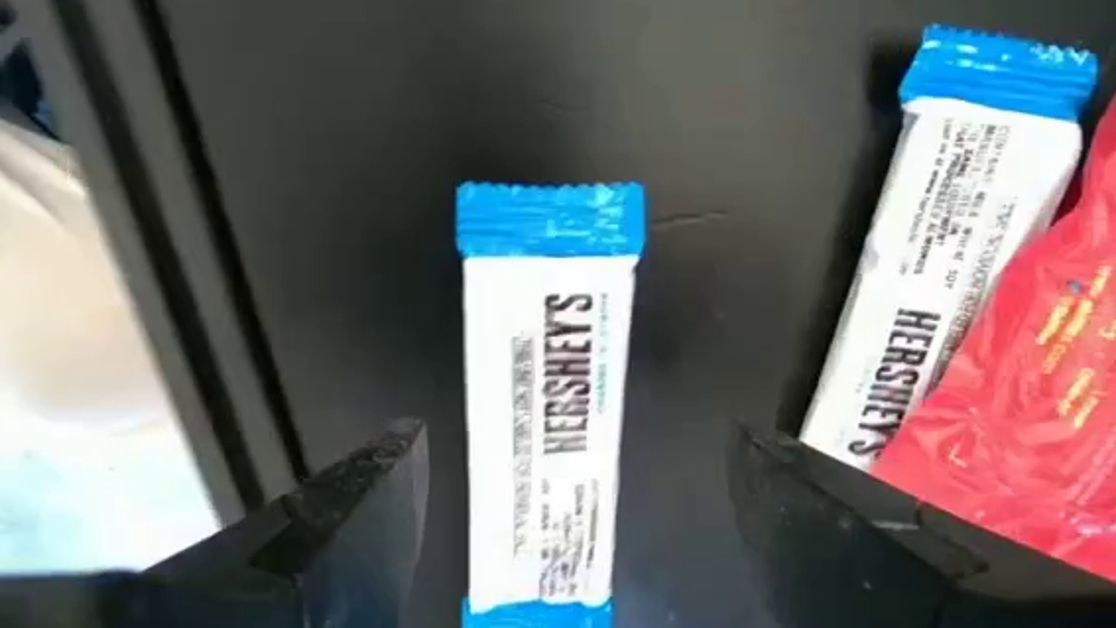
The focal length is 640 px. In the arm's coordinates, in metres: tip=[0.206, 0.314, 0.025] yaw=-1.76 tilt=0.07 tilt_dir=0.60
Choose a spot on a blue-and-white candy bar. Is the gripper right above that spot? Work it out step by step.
Blue-and-white candy bar: at (548, 408)
Going straight down, the gripper lands at: (580, 435)
Error right in the image ~ -0.006 m
Error up in the image ~ 0.006 m
Image right, in the arm's axes = (cos(yaw), sin(yaw)) = (cos(-1.76), sin(-1.76)) = (-0.188, -0.982)
Image up, in the arm's axes = (-sin(yaw), cos(yaw)) = (0.982, -0.188)
Move = error right * image right + error up * image up = -0.006 * (-0.188, -0.982) + 0.006 * (0.982, -0.188) = (0.007, 0.005) m
Target = tip + move = (0.206, 0.314) + (0.007, 0.005) = (0.213, 0.319) m
Length of the move = sqrt(0.007**2 + 0.005**2) = 0.009 m
Lined up (within 0.02 m)? 0.009 < 0.02, so yes
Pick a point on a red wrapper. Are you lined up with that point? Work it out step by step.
Red wrapper: at (1055, 384)
Going straight down, the gripper lands at: (580, 435)
Error right in the image ~ 0.088 m
Error up in the image ~ 0.009 m
Image right, in the arm's axes = (cos(yaw), sin(yaw)) = (cos(-1.76), sin(-1.76)) = (-0.188, -0.982)
Image up, in the arm's axes = (-sin(yaw), cos(yaw)) = (0.982, -0.188)
Move = error right * image right + error up * image up = 0.088 * (-0.188, -0.982) + 0.009 * (0.982, -0.188) = (-0.008, -0.088) m
Target = tip + move = (0.206, 0.314) + (-0.008, -0.088) = (0.198, 0.226) m
Length of the move = sqrt((-0.008)**2 + (-0.088)**2) = 0.088 m
Lined up (within 0.02 m)? 0.088 >= 0.02, so no
